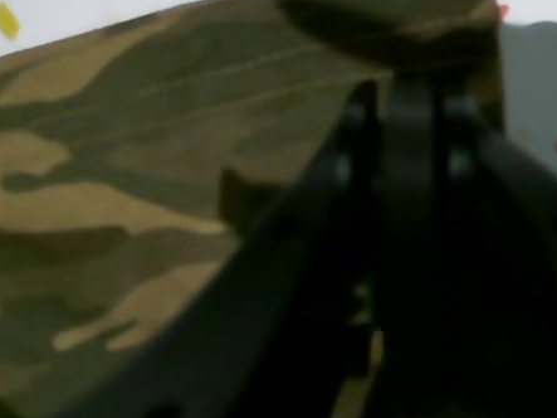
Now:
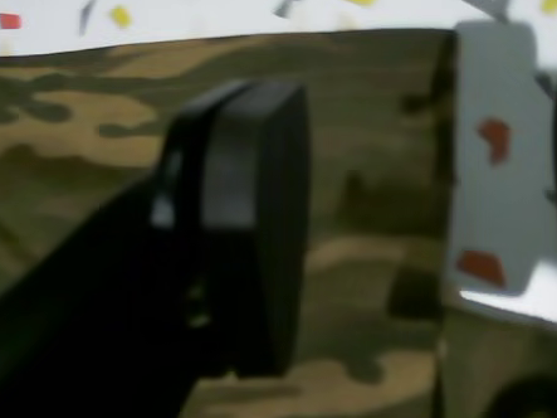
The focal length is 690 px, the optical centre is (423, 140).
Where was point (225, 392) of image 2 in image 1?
out of view
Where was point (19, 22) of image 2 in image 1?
out of view
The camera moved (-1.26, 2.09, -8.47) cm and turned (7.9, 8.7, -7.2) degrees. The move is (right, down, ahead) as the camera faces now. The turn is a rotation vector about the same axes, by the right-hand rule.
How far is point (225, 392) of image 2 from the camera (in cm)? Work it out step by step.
In image 1: out of view, so can't triangulate
Depth by eye: about 20.2 cm
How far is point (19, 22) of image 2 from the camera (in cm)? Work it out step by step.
In image 1: out of view, so can't triangulate
Depth by eye: about 23.1 cm
